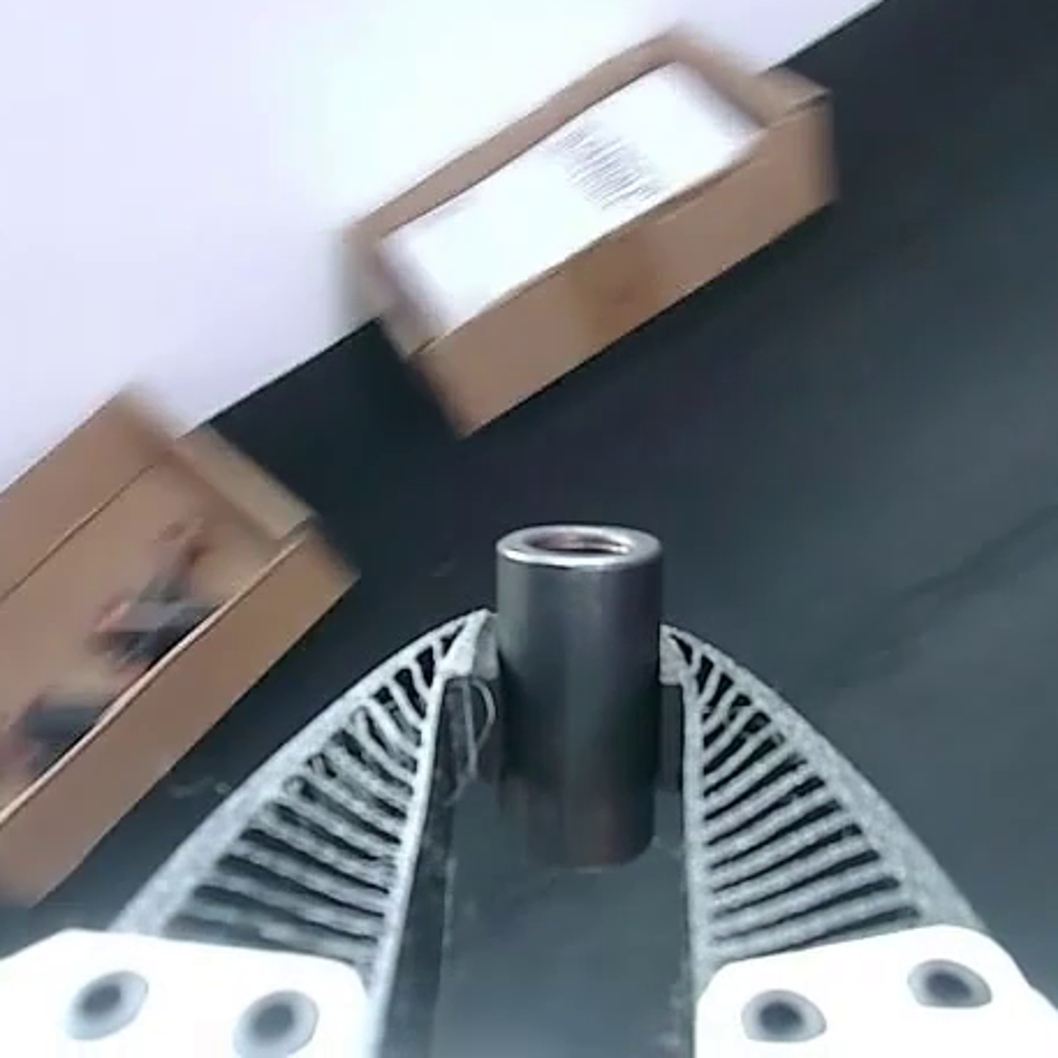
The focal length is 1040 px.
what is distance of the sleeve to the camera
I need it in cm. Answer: Close to 12.0 cm.
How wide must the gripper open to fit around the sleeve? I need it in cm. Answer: I'd estimate 1.8 cm.
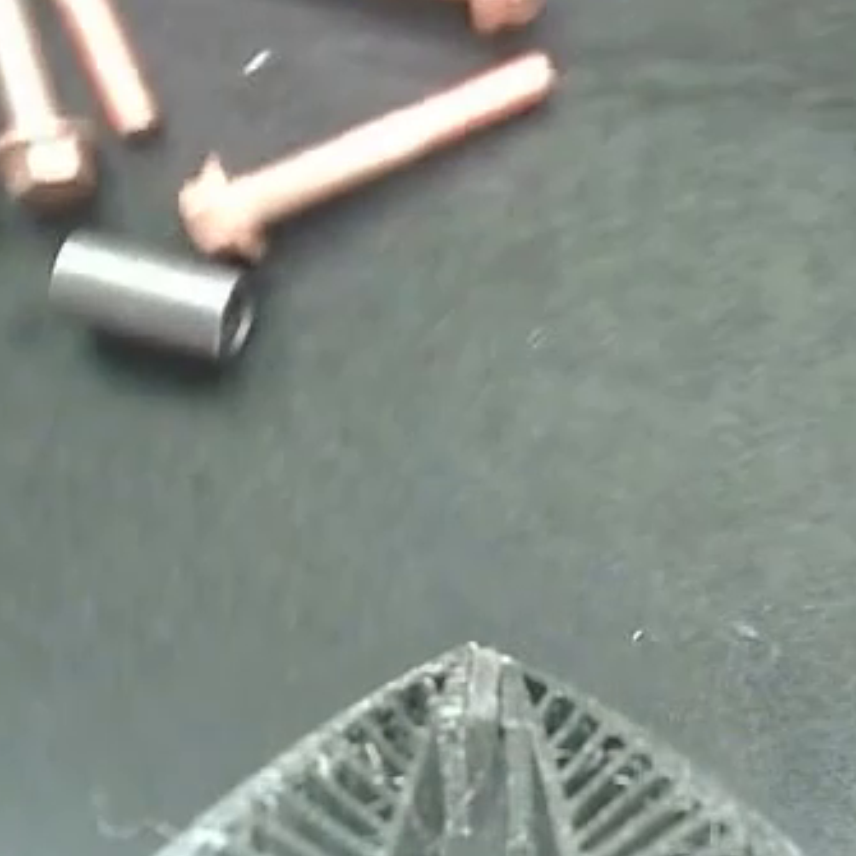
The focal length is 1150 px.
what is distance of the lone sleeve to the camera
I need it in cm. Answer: Close to 22.4 cm.
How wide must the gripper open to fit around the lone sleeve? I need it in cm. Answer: I'd estimate 1.8 cm.
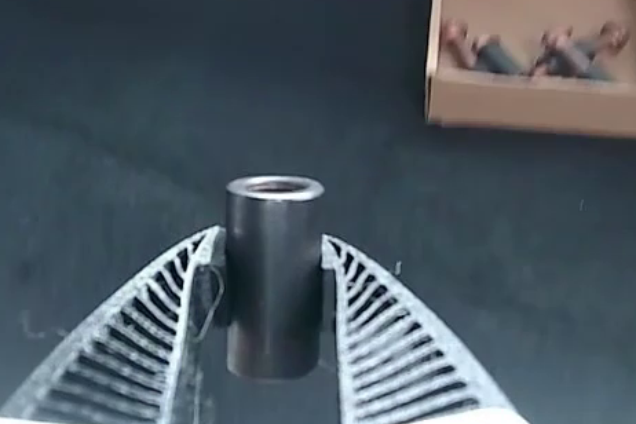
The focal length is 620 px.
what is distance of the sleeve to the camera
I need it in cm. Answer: Close to 12.0 cm.
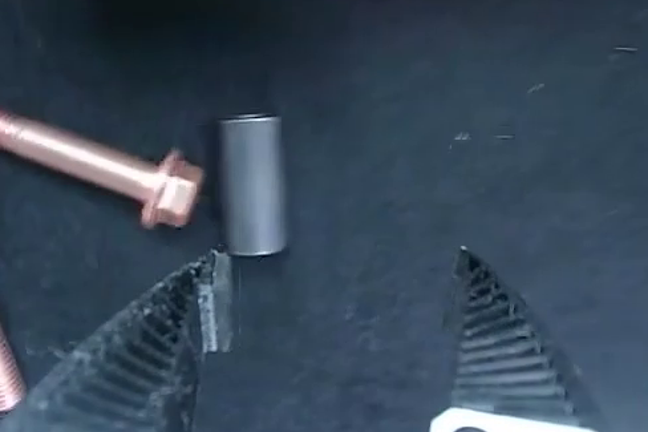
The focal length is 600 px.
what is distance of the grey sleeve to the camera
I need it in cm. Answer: Close to 15.2 cm.
